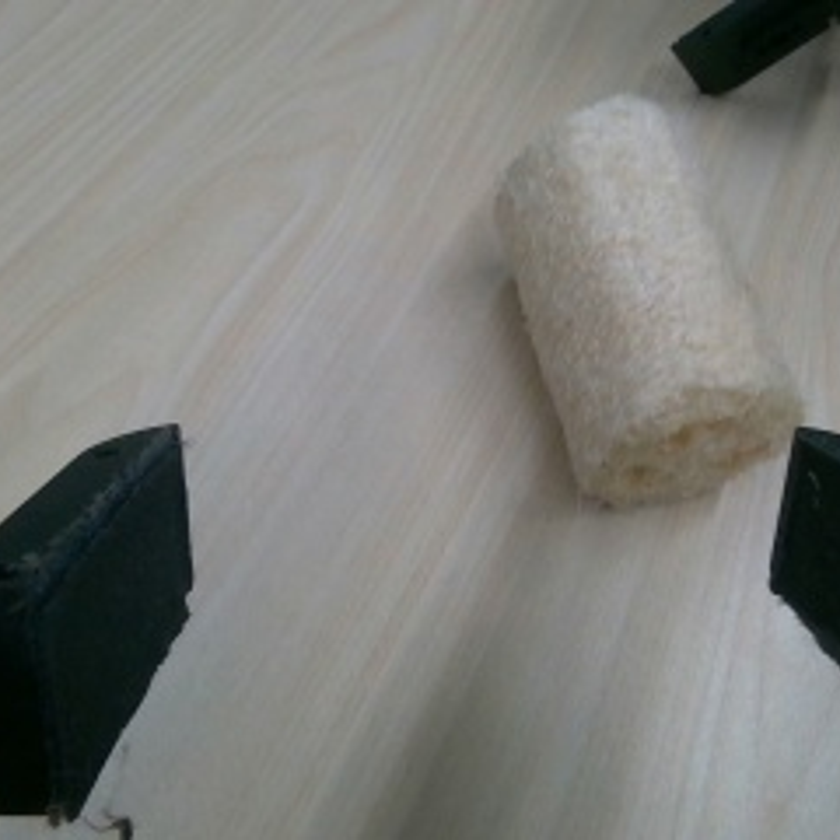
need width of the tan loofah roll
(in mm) 43 mm or so.
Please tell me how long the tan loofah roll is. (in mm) I'd say 86 mm.
